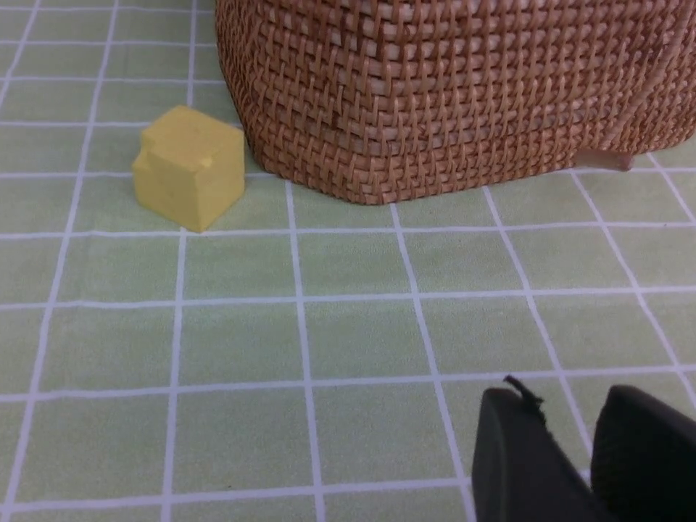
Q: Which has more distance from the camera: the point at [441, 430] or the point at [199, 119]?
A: The point at [199, 119] is further away.
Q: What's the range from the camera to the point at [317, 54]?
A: 26.2 centimetres or so.
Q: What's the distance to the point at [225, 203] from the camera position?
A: That's 29.3 centimetres.
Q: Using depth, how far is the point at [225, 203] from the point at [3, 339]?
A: Around 10.7 centimetres.
